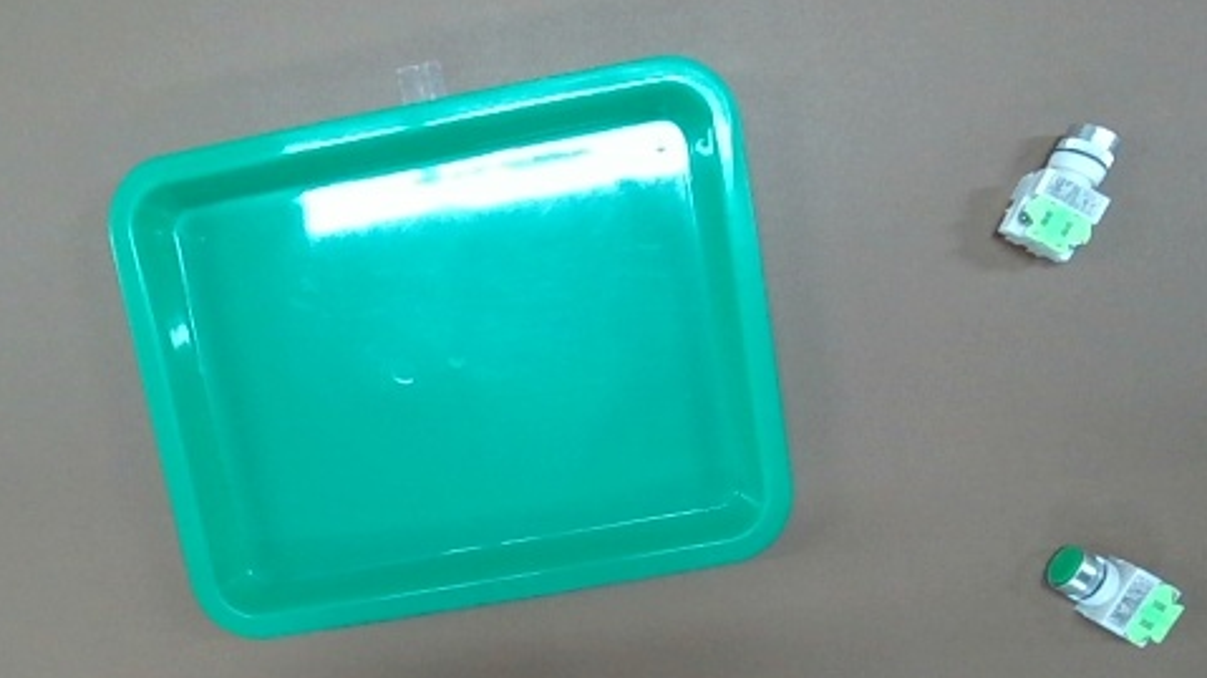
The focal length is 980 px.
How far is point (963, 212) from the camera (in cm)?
52.3
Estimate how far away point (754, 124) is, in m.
0.518
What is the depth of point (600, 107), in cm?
50.7
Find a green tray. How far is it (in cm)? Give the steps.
Location: (454, 333)
Edge pixels: (151, 410), (765, 296)
Size in the image = sqrt((765 - 151)^2 + (410 - 296)^2) = 624 px
Real size ≈ 33.1 cm
Depth = focal length * real size / size in the image = 980 * 33.1 / 624 = 52.0 cm
